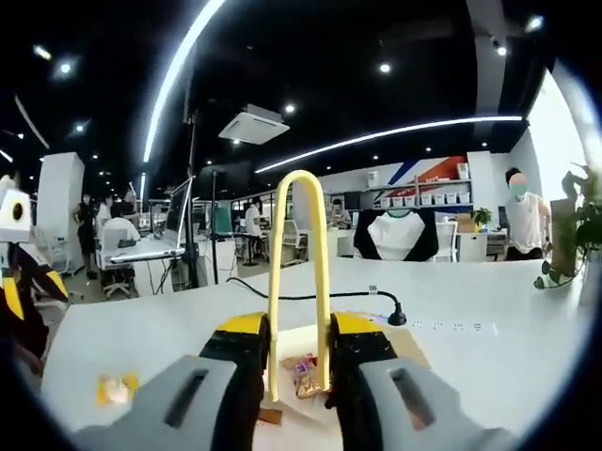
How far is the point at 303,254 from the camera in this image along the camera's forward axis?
157.21 inches

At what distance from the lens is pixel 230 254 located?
190.7cm

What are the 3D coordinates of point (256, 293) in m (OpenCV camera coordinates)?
(-0.118, 0.195, 0.523)

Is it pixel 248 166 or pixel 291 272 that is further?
pixel 248 166

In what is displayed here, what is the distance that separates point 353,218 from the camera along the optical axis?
3794mm

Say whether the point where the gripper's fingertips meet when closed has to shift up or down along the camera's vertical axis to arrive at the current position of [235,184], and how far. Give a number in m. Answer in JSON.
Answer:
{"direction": "up", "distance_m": 0.440}

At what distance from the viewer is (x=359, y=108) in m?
2.86

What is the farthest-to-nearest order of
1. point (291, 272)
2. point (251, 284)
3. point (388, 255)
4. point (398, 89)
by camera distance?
point (398, 89) → point (388, 255) → point (291, 272) → point (251, 284)

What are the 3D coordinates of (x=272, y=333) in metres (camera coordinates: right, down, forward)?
(-0.014, 0.057, 0.092)

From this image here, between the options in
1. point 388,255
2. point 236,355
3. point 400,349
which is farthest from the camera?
point 388,255

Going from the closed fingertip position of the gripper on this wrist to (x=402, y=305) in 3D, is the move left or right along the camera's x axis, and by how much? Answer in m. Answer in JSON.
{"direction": "right", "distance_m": 0.221}

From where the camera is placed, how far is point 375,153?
4661 mm

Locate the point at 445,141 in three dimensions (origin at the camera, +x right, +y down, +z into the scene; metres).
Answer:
(3.512, -1.988, 3.461)

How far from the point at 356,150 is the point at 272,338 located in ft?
16.93

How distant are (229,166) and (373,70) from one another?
2.23m

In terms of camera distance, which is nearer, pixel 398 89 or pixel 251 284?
pixel 251 284

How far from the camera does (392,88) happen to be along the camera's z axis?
7.172 ft

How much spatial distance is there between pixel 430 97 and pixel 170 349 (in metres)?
3.72

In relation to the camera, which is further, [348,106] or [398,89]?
[348,106]

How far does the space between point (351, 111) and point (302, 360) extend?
142.84 inches

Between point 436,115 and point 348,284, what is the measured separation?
3.78 m

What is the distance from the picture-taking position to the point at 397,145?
4.13 metres

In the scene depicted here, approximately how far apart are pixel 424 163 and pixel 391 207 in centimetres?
148.2

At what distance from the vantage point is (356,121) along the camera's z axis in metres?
3.31

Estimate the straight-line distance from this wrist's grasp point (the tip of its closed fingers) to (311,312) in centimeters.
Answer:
30.3

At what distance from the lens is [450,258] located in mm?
1651

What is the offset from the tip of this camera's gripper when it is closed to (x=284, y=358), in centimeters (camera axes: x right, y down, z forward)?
(-3.0, 12.6, 9.5)
